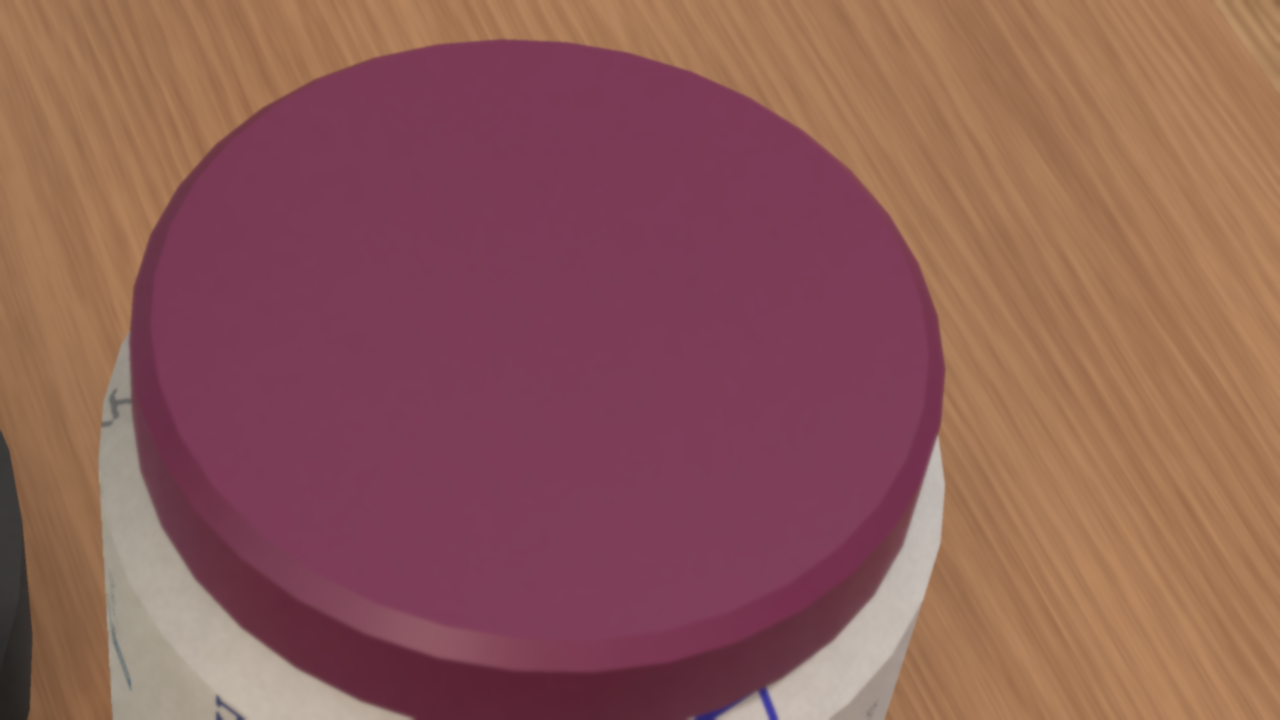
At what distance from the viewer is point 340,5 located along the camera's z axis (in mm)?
501

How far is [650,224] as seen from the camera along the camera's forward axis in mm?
288

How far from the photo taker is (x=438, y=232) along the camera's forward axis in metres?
0.285

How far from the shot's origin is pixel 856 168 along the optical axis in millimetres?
490

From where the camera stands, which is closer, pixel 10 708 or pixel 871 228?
pixel 871 228

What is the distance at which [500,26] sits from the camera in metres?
0.502

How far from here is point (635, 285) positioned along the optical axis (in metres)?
0.283

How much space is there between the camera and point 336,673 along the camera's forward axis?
26.4cm

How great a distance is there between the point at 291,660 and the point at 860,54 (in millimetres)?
263

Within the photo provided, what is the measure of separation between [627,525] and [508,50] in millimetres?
60

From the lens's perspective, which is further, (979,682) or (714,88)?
(979,682)

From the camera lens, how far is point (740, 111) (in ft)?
0.982

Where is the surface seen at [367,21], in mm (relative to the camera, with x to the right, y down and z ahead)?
(-46, -57, 500)

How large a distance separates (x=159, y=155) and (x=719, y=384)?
219mm

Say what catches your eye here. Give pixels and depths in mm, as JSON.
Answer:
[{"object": "jar", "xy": [520, 409], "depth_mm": 272}]

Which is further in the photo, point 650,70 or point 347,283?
point 650,70

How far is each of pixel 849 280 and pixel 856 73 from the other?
0.223 m

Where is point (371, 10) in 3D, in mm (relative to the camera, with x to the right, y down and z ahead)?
(-46, -59, 501)
